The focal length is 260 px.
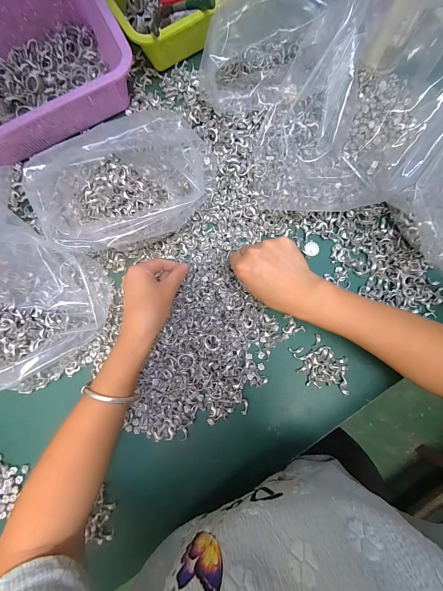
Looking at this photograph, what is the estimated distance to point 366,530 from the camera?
0.196 m

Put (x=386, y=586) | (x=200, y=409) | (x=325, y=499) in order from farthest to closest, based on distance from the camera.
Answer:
(x=200, y=409) > (x=325, y=499) > (x=386, y=586)

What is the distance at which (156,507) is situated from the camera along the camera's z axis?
340 millimetres

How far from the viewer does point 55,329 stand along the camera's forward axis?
13.57 inches

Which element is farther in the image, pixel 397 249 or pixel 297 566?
pixel 397 249

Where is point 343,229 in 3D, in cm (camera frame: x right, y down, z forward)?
(17.4, -9.4, 38.0)

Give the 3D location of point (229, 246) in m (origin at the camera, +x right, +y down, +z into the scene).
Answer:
(0.012, -0.071, 0.385)

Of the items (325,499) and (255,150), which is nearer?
(325,499)

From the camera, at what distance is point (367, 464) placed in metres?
0.464

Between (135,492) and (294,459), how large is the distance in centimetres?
21.1

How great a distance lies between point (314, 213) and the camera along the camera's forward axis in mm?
386

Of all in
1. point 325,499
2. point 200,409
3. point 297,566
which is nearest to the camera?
point 297,566

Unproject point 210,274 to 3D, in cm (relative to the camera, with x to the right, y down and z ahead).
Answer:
(-1.5, -3.0, 37.5)

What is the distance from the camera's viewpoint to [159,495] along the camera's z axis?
34.0cm

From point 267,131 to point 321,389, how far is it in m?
0.351

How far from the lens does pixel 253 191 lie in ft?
1.238

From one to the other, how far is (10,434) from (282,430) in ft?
1.220

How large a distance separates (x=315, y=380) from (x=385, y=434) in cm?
95.1

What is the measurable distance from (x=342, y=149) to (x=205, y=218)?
208mm

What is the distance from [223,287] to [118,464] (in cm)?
27.3

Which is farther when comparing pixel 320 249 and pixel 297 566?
pixel 320 249

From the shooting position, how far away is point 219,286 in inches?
14.81

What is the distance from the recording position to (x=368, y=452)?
3.355 feet
